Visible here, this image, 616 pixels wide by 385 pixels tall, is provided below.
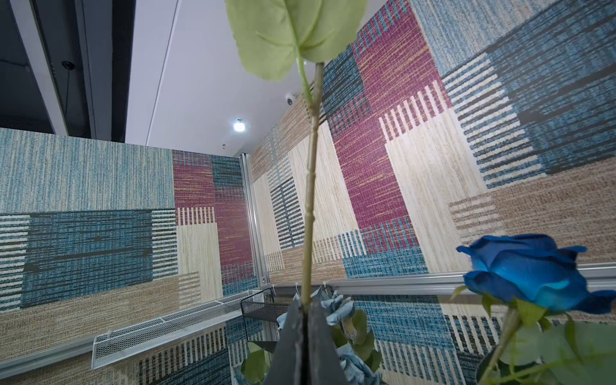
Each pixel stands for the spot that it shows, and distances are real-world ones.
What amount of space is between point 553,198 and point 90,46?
2.998 metres

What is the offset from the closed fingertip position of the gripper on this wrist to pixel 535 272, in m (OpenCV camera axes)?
(0.140, -0.004, 0.036)

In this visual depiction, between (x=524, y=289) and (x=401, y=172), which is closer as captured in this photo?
(x=524, y=289)

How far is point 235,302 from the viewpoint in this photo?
759mm

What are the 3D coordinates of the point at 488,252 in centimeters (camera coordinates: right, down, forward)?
(12.8, 4.0, 15.0)

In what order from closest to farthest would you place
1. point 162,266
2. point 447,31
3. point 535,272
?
point 535,272
point 447,31
point 162,266

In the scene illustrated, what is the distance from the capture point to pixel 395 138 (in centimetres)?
47.9

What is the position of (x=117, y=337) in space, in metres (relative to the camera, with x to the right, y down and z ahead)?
(-0.481, 0.355, 0.559)

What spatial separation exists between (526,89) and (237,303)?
0.886 m

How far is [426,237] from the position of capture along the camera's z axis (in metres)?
0.442

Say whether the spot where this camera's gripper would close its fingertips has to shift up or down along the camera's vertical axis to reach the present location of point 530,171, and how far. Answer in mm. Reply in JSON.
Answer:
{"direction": "up", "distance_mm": 77}

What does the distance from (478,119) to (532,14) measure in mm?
147

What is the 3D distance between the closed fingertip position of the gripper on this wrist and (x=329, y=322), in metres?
0.175

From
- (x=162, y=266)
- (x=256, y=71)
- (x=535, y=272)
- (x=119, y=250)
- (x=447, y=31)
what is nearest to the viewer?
(x=256, y=71)

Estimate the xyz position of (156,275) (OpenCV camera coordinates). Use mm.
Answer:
(-466, 252, 683)

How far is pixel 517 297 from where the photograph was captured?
0.449 ft

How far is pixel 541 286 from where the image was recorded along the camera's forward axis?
129 mm

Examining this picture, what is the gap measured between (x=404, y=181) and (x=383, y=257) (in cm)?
17.5

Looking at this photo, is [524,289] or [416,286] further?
[416,286]

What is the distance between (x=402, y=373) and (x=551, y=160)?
479 millimetres

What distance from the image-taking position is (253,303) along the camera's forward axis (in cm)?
70.3

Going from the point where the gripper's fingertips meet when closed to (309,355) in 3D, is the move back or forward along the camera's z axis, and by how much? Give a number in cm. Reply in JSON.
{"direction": "back", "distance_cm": 2.0}

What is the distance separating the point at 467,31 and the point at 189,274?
0.936 metres

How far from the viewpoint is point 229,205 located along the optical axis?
907 mm

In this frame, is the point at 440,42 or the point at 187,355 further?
the point at 187,355

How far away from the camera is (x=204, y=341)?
27.99 inches

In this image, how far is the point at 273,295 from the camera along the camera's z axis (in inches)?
31.14
